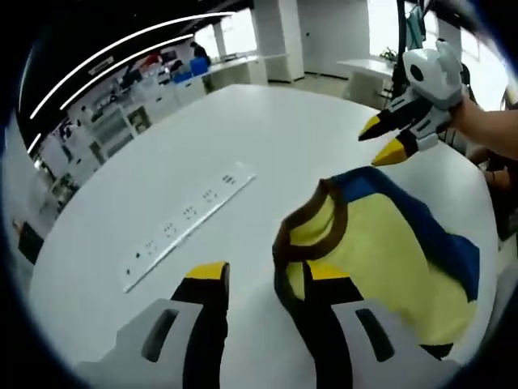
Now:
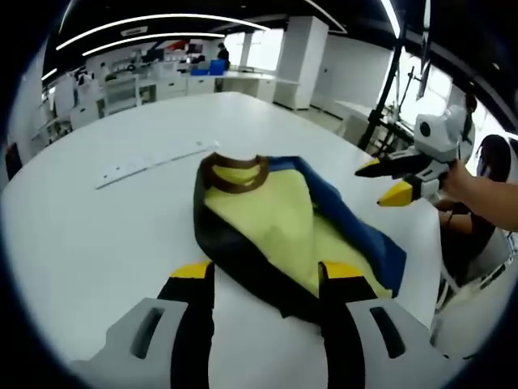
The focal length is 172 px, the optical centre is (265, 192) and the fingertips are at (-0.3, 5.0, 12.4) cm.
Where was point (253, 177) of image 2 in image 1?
[330, 217]
